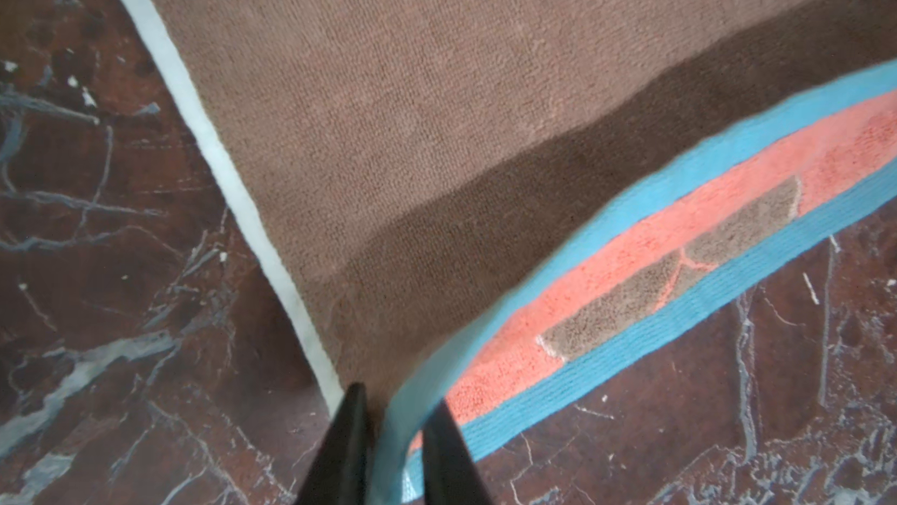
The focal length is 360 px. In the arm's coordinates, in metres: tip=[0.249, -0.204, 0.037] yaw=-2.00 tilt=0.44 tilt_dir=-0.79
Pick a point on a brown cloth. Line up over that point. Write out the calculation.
Brown cloth: at (460, 51)
Where the gripper would land: (392, 410)
Error right in the image ≈ 0.025 m
Error up in the image ≈ 0.093 m
Image right, in the arm's axes = (cos(yaw), sin(yaw)) = (cos(-2.00), sin(-2.00)) = (-0.416, -0.909)
Image up, in the arm's axes = (-sin(yaw), cos(yaw)) = (0.909, -0.416)
Move = error right · image right + error up · image up = 0.025 · (-0.416, -0.909) + 0.093 · (0.909, -0.416) = (0.074, -0.061) m
New position = tip + move = (0.249, -0.204) + (0.074, -0.061) = (0.323, -0.265) m
Distance to move = √(0.074² + (-0.061)²) = 0.096 m
Already lined up (within 0.02 m)? 0.096 ≥ 0.02, so no
